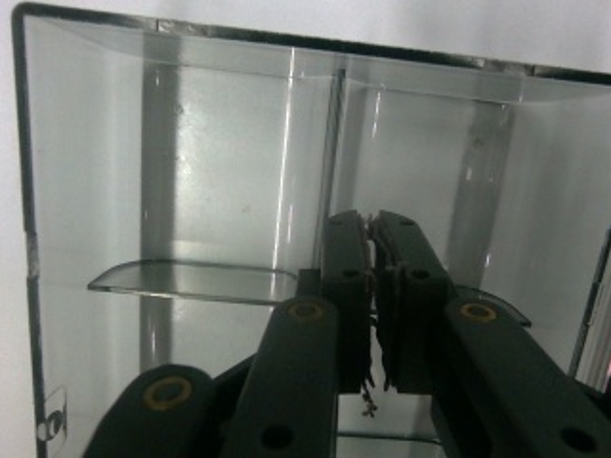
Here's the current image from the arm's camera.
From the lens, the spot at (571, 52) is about five inches away.
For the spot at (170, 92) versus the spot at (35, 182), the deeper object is the spot at (170, 92).
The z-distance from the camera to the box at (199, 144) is five inches.
